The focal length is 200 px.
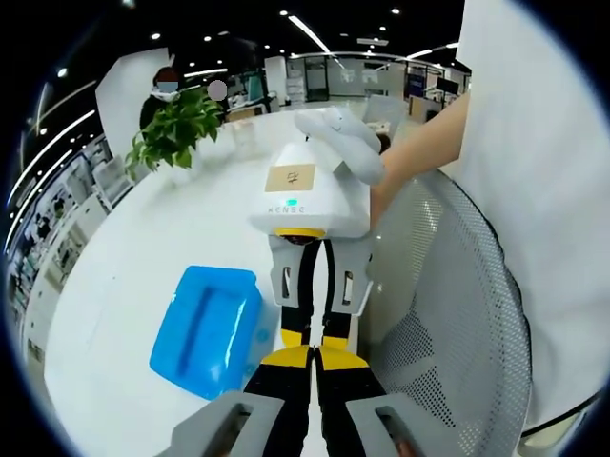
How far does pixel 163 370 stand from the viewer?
0.160 metres

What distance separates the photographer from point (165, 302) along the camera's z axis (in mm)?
278

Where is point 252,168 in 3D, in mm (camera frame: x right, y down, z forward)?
(-202, -252, 581)

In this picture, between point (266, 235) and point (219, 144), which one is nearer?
point (266, 235)

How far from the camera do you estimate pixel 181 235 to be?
0.396 meters

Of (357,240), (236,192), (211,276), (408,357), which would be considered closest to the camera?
(357,240)

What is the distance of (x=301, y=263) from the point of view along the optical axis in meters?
0.162

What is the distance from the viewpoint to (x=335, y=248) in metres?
0.153

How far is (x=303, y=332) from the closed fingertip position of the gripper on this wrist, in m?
0.050

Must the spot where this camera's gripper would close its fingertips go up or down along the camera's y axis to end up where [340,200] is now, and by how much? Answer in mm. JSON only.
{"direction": "up", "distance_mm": 81}

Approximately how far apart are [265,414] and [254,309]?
0.702 feet

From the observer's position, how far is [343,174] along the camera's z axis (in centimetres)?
9.9

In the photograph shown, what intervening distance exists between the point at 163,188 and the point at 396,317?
0.888m

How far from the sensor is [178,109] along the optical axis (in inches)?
15.85

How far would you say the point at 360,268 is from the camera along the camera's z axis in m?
0.149

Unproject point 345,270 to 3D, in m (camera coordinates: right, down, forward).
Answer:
(0.023, 0.017, 0.152)

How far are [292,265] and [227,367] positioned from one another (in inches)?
5.23

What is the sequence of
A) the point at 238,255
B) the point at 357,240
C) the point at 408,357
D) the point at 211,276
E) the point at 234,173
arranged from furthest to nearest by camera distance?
1. the point at 234,173
2. the point at 238,255
3. the point at 211,276
4. the point at 408,357
5. the point at 357,240

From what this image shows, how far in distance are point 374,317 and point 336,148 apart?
0.243 metres

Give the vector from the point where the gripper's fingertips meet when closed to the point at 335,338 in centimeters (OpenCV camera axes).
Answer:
(1.2, 1.6, 3.8)

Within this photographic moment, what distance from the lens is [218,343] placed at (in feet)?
0.754

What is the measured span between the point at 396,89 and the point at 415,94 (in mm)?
817

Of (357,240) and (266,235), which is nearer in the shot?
(357,240)

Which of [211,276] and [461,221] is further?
[211,276]

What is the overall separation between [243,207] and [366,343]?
0.380 metres

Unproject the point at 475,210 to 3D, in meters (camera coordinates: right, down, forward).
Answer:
(0.166, -0.039, 0.159)

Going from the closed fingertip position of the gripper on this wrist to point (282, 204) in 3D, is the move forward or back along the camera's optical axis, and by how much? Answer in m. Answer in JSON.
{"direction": "back", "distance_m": 0.022}
